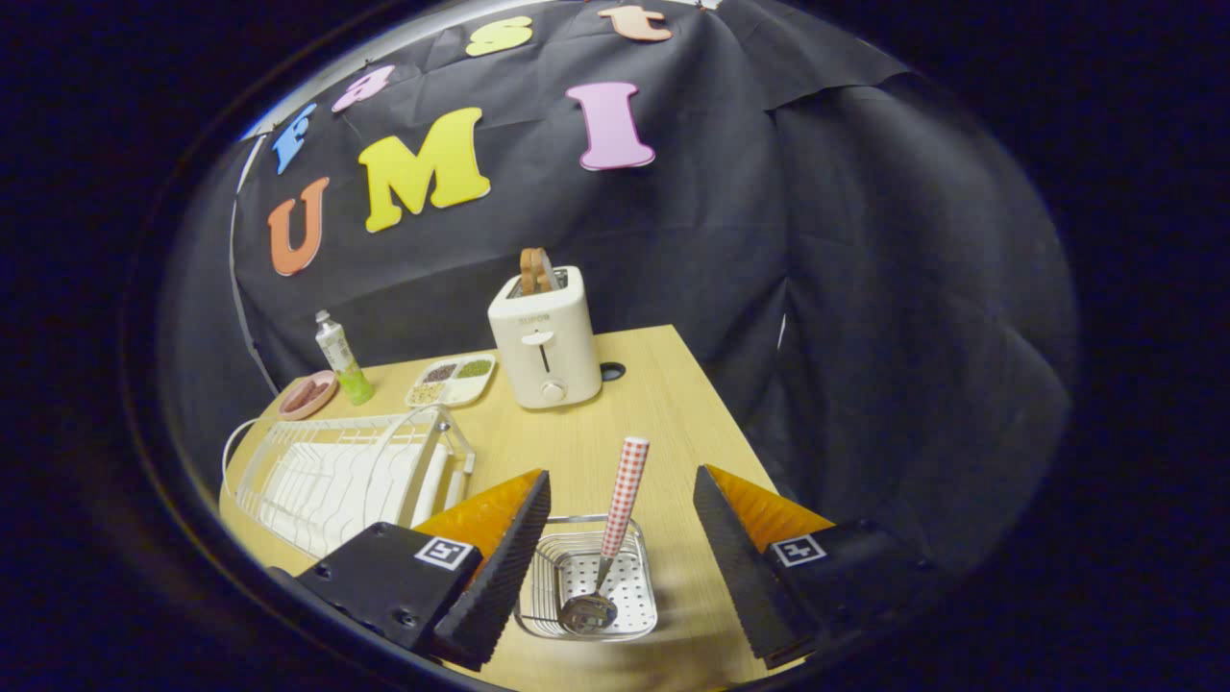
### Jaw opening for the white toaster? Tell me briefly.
Best guess: 4.6 inches.

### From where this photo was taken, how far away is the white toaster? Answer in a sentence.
The depth is 13.4 inches.

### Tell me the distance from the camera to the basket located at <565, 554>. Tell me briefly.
Looks like 7.5 inches.

